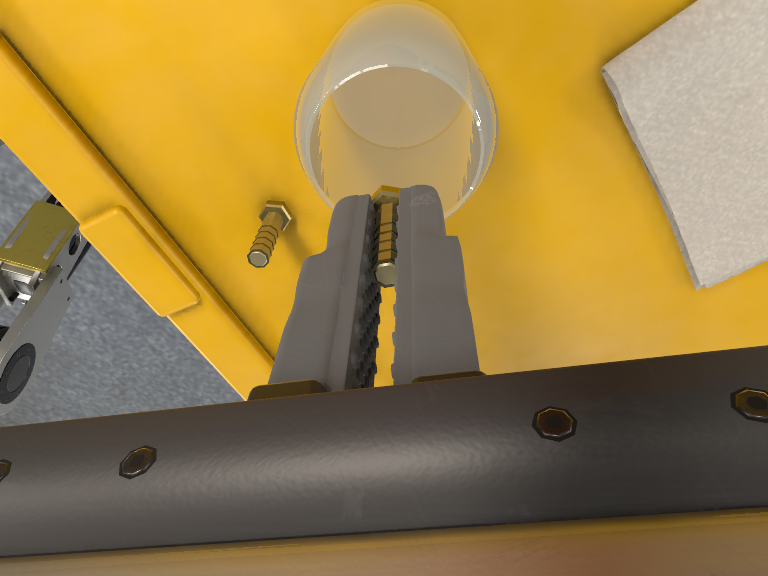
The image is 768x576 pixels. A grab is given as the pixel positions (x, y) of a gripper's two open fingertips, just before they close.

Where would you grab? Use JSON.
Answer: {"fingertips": [[242, 212], [302, 237]]}

